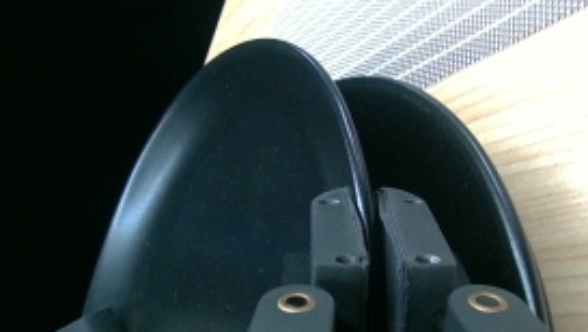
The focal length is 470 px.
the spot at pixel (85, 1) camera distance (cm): 108.4
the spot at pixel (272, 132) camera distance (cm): 18.7
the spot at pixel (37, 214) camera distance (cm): 99.5
